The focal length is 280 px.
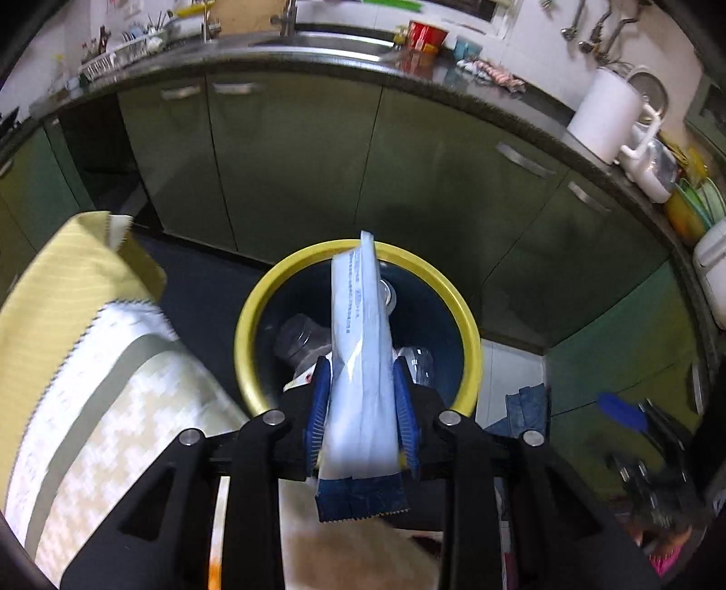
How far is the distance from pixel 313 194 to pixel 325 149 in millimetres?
137

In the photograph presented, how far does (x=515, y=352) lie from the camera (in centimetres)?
103.6

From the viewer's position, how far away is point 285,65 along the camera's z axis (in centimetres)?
38.2

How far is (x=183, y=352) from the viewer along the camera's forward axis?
18.5 centimetres

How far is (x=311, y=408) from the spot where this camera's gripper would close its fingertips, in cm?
5.0

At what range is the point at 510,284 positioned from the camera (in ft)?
2.419

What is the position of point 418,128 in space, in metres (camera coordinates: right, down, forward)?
(0.110, -0.320, 0.449)

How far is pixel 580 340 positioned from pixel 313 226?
101.7 cm

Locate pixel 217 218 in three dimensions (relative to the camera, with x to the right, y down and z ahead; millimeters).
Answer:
(-483, -270, 830)

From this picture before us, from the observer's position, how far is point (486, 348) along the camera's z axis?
3.376 feet

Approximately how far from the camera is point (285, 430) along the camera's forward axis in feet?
0.236

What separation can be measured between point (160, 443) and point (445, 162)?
23.63 inches

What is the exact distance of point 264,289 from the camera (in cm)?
23.9

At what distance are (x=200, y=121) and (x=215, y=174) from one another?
17.5 cm

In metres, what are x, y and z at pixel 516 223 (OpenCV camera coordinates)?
(0.362, -0.173, 0.561)

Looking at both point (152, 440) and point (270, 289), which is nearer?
point (152, 440)

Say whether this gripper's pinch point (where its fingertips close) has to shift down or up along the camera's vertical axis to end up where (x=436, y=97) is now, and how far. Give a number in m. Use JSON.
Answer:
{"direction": "up", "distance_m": 0.388}

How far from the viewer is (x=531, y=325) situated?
34.53 inches

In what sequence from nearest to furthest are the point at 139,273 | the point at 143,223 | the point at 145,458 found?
the point at 145,458 → the point at 139,273 → the point at 143,223

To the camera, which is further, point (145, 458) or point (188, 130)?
point (188, 130)

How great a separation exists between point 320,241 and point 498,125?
576 mm

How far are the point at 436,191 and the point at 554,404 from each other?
0.926 m

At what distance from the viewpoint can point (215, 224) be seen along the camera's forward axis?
862mm

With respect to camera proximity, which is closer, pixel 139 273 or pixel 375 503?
pixel 375 503

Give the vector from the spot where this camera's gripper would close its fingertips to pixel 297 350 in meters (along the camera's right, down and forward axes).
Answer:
(-0.060, 0.016, 0.132)

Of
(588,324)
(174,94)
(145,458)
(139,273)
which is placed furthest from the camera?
(588,324)

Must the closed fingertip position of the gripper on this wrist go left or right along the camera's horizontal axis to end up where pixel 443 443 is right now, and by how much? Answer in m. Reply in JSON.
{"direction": "right", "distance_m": 0.024}
